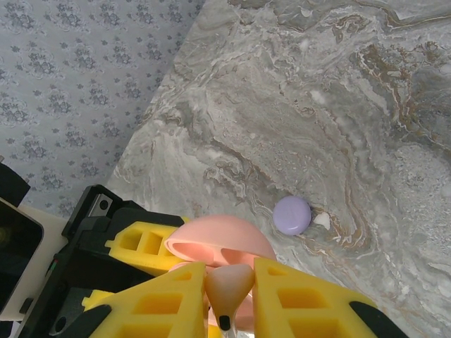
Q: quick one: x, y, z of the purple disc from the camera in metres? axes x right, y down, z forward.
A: (0.081, 0.057, 0.337)
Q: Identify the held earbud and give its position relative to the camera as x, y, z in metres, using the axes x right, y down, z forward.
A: (0.001, 0.034, 0.082)
